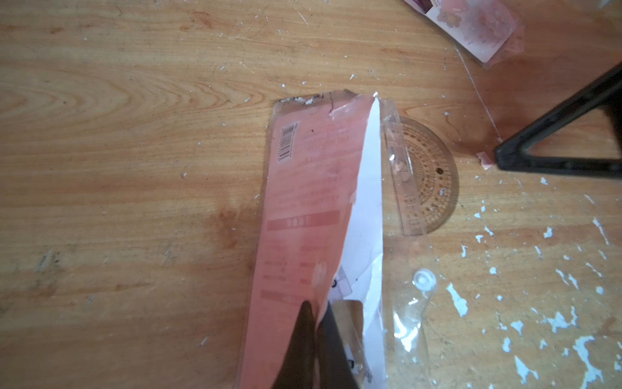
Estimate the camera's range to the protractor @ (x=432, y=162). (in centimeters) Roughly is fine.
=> 18cm
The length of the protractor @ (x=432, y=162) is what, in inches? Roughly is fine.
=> 3in
